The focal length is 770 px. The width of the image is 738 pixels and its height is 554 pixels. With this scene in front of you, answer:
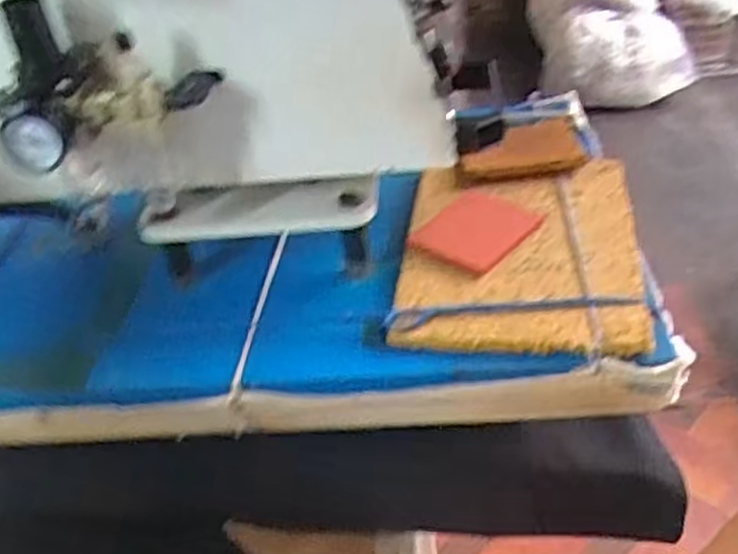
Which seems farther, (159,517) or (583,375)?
(159,517)

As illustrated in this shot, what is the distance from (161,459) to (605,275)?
410mm

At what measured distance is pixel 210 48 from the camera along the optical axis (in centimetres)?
57.5

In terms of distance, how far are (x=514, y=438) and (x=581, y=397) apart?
0.10m

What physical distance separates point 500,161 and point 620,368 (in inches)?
10.00

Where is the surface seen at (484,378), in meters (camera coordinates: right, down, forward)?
(0.084, 0.074, 0.558)

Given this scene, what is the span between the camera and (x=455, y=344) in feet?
1.85

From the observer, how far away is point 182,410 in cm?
58.2

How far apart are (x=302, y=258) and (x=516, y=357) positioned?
0.19 m

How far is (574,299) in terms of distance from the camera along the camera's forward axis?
580 mm

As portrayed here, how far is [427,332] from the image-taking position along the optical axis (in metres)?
0.57

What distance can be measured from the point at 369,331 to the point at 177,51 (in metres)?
0.25

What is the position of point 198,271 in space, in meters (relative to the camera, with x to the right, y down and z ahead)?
(-0.141, -0.004, 0.633)

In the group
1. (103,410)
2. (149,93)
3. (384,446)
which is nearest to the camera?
(149,93)

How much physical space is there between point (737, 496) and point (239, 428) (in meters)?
1.52

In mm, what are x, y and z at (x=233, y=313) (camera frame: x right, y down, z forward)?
(-106, 28, 603)

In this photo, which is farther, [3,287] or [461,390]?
[3,287]

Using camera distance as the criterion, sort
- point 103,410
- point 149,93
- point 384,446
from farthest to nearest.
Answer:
point 384,446 > point 103,410 > point 149,93

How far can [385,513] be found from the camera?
67.9cm

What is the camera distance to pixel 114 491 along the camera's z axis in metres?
0.69

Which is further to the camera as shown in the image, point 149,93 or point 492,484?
point 492,484

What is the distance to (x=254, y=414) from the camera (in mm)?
580

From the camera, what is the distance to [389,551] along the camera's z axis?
0.69 m
